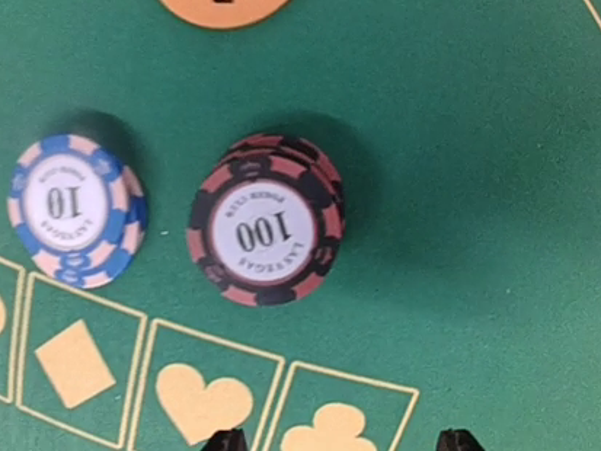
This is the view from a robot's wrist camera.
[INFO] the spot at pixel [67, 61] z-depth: 0.135 meters
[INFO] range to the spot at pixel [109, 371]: 0.152 meters
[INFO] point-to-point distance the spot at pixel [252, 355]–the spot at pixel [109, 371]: 0.049 meters
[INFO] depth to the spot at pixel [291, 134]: 0.140 meters
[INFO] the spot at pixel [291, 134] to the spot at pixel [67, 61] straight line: 0.074 meters
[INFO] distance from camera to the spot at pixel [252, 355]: 0.151 meters
